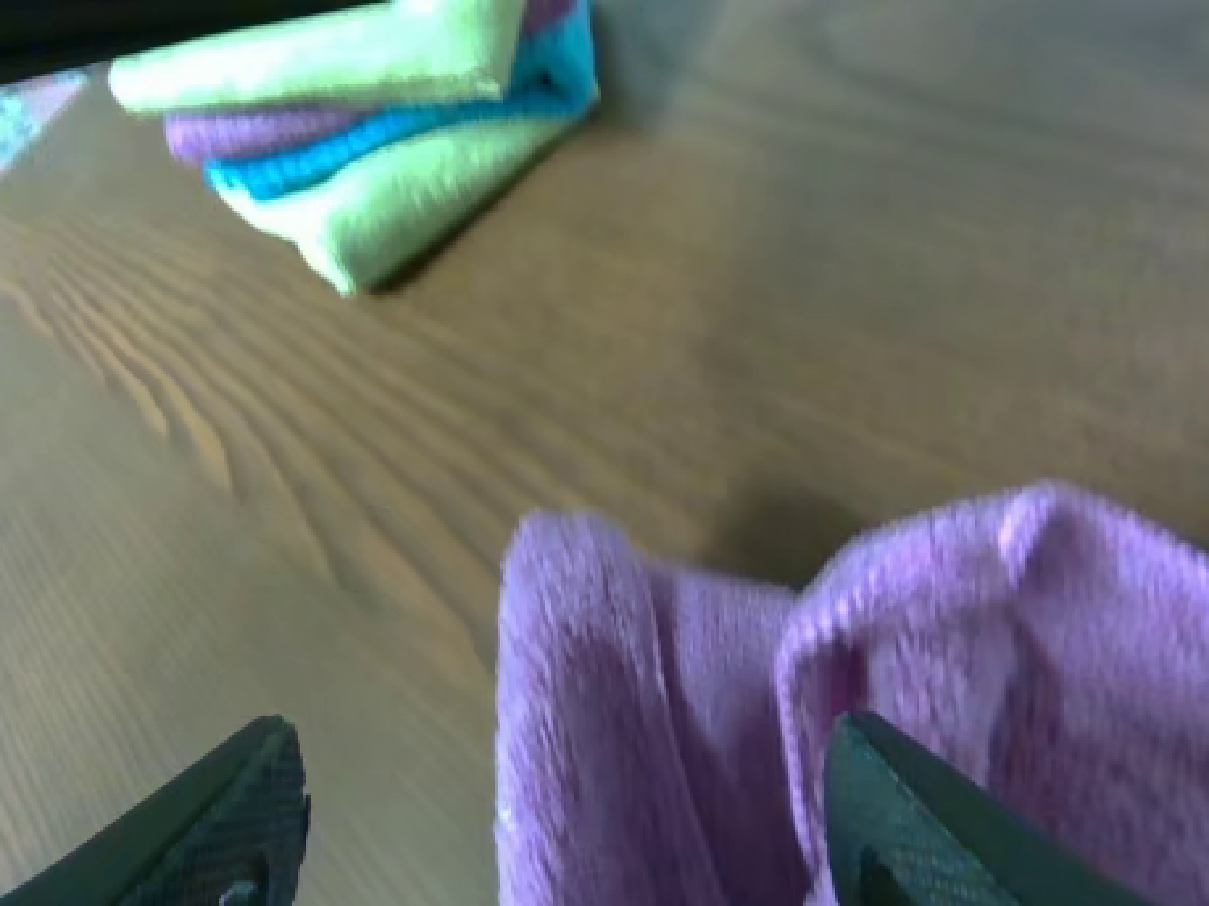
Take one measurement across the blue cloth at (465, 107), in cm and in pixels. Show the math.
Physical size ≈ 14.3 cm
Edge pixels: (256, 199), (592, 52)
Size in pixels = √((592 − 256)² + (199 − 52)²) = 367 px
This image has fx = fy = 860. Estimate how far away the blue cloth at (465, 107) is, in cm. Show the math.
Depth = focal length × physical size ÷ size in pixels = 860 × 14.3 ÷ 367 = 33.5 cm
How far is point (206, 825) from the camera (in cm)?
7.1
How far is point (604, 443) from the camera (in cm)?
24.1
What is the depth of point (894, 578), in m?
0.118
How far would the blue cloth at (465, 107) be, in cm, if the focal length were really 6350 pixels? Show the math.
Depth = focal length × physical size ÷ size in pixels = 6350 × 14.3 ÷ 367 = 247.4 cm
